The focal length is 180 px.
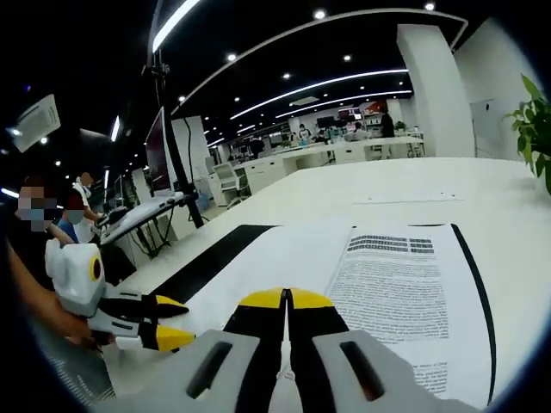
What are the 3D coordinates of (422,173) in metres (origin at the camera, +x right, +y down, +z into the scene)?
(0.495, -0.134, 0.497)

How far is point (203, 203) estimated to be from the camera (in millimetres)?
3668

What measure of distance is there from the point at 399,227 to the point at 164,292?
415 mm

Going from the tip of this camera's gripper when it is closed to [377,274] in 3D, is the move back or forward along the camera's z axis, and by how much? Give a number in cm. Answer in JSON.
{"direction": "forward", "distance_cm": 5.5}

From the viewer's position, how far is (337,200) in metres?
0.460

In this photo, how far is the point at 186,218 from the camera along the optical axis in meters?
1.825

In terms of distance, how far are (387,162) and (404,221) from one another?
2.059ft

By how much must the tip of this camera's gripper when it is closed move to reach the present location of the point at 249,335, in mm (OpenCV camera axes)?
(-17, -12, -66)

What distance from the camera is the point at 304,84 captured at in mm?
4248

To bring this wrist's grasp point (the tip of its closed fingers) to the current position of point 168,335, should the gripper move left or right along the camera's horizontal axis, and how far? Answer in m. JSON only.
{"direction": "left", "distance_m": 0.125}

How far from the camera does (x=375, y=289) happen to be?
16.1 centimetres

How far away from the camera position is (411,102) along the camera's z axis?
446.0 centimetres

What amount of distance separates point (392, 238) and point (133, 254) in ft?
5.945

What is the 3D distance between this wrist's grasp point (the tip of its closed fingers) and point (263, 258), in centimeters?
16.8

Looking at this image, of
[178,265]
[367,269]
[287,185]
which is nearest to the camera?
[367,269]

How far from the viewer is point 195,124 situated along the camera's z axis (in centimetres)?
426.2

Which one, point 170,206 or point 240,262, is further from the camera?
point 170,206

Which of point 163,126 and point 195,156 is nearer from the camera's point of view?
point 163,126

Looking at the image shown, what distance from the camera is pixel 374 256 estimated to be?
0.211 m

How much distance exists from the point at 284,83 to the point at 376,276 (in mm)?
5416

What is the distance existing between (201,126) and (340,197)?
5.253 m

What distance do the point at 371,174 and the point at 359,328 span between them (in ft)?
2.033

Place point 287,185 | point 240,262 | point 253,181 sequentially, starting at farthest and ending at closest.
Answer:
1. point 253,181
2. point 287,185
3. point 240,262

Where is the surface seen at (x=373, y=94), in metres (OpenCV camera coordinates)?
(3.213, -4.156, 4.893)

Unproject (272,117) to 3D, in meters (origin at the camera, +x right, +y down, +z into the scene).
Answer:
(-0.344, -3.125, 5.498)

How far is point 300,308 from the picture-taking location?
0.083 meters

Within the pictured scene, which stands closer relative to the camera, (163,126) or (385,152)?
(163,126)
